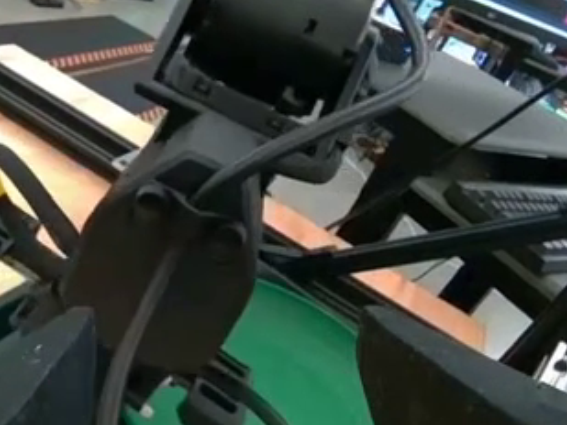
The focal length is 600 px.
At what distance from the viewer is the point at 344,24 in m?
0.226

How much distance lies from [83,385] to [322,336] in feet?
1.460

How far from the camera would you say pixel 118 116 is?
74.4 cm

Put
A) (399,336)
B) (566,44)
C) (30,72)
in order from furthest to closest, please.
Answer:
(566,44) > (30,72) > (399,336)

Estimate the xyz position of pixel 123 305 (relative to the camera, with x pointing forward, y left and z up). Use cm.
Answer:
(18.3, 5.1, -3.0)

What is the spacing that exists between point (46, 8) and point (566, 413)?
4.214 metres

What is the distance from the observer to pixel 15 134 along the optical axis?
0.625 metres

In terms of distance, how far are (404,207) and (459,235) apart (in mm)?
297

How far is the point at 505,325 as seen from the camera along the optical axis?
0.785 meters

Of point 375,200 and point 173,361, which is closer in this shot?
point 173,361

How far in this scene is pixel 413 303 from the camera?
0.685m

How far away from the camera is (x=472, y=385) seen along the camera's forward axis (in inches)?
3.10

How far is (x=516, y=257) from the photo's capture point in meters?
0.774

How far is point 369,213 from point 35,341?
793 mm

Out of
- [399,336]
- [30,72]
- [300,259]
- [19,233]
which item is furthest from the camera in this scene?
[30,72]

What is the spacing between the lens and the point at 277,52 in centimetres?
22.3

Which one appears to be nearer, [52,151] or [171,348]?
[171,348]

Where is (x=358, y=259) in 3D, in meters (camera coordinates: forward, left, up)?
(0.603, -0.070, -0.046)

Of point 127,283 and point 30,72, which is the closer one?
point 127,283

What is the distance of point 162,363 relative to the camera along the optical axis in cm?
19.0

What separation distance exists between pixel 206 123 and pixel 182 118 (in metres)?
0.014

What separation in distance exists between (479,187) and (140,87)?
2.315 feet

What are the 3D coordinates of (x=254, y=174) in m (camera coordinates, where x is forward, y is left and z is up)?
(0.181, 0.009, 0.011)
